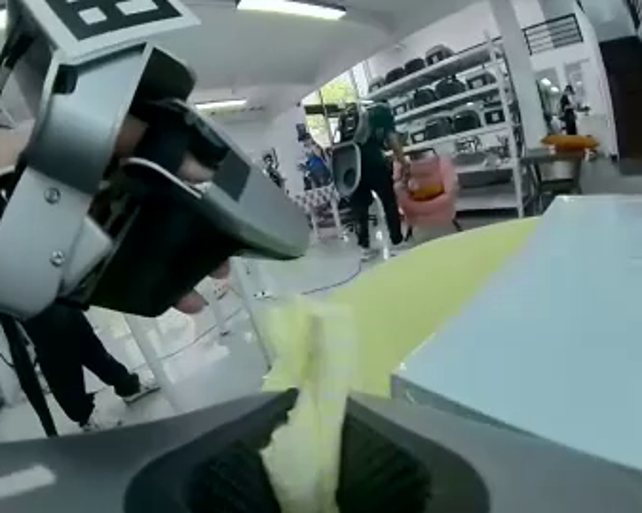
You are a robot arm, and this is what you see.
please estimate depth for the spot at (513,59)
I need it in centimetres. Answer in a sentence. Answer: The depth of the spot at (513,59) is 244.6 centimetres.
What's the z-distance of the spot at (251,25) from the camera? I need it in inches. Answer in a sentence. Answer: In this image, the depth of the spot at (251,25) is roughly 103.8 inches.
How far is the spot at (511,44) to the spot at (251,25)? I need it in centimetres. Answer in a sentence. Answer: The vector from the spot at (511,44) to the spot at (251,25) has a length of 290.8 centimetres.
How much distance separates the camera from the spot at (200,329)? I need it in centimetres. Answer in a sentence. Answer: In this image, the depth of the spot at (200,329) is roughly 209.5 centimetres.
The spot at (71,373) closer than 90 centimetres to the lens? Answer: no
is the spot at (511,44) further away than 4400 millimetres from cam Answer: no
